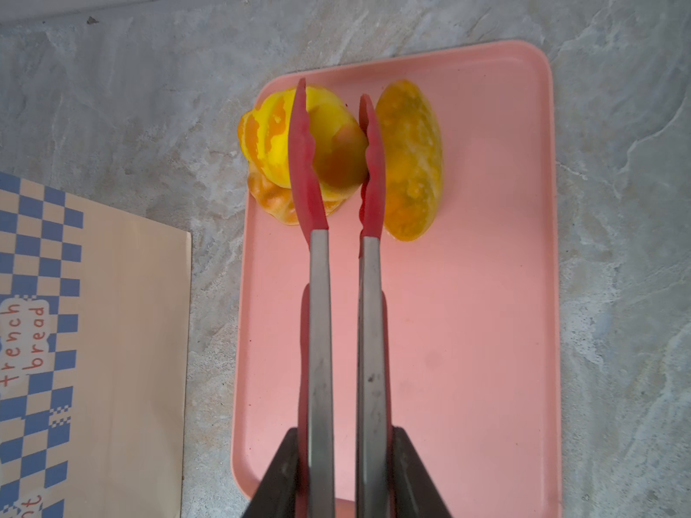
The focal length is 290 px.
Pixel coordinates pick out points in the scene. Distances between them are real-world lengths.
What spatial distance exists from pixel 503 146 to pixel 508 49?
0.08 m

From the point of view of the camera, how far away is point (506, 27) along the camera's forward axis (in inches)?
10.73

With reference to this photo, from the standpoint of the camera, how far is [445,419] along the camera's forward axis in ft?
0.76

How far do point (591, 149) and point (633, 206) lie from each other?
2.03 inches

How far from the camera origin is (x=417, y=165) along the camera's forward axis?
0.22m

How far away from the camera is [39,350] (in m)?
0.19

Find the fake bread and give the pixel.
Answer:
[336,152]

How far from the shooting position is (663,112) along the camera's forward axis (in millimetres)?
234

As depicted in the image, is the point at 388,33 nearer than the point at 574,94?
No

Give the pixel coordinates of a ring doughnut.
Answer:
(271,204)

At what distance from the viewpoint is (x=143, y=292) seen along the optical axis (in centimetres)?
25.7

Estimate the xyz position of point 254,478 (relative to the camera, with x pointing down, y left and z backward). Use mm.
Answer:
(192, 85, -259)

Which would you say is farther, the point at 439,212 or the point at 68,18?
the point at 68,18

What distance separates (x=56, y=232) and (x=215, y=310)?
13.4 centimetres

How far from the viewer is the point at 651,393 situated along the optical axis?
0.21 m

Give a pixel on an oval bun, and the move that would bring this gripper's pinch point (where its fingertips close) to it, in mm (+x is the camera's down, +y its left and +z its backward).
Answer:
(411, 161), offset (-122, -49, -126)

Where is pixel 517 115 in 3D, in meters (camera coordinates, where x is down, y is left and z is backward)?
(-0.113, -0.145, -0.254)

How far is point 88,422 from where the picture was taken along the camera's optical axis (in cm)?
20.6

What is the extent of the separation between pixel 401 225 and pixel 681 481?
0.849 ft
